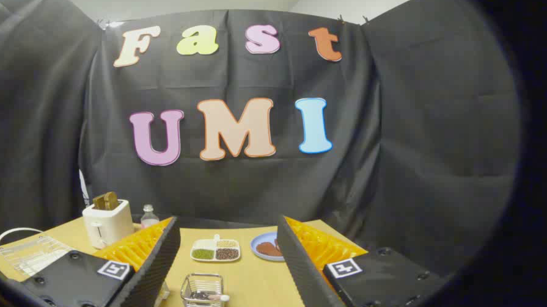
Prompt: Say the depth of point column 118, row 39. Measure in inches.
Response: 31.5 in

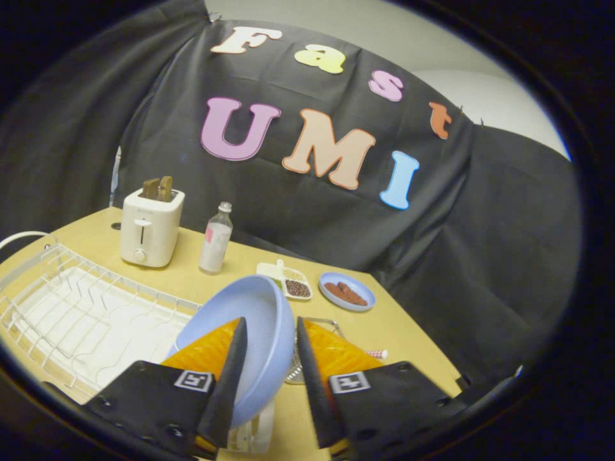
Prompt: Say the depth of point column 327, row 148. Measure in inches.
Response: 31.7 in

